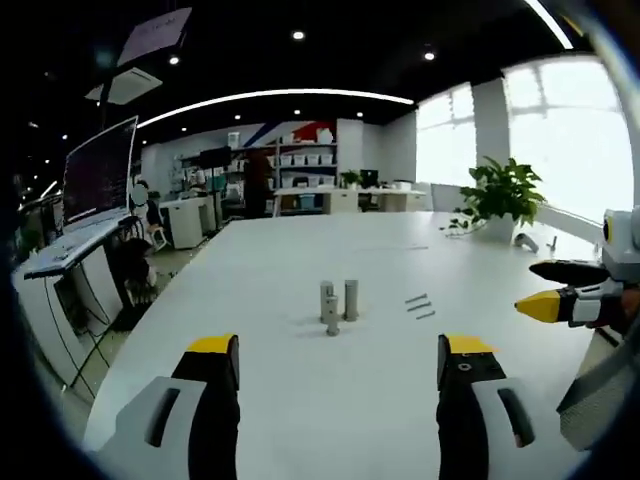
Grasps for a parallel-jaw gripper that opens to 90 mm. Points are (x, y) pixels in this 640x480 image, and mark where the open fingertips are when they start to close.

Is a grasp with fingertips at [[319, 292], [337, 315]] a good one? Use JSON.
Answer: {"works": true}

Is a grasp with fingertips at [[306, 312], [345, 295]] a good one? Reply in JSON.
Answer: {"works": false, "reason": "blocked"}

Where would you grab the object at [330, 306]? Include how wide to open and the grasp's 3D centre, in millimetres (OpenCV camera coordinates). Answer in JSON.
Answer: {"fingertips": [[312, 293], [343, 314]], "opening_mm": 72, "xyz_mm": [-10, 84, 300]}

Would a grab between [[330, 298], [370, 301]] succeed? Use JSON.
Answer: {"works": false, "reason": "blocked"}

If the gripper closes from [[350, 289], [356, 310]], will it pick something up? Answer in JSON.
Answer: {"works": true}

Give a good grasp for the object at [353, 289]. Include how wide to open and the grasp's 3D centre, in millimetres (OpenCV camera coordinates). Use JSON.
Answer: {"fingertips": [[340, 301], [360, 297]], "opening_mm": 32, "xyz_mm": [25, 82, 310]}

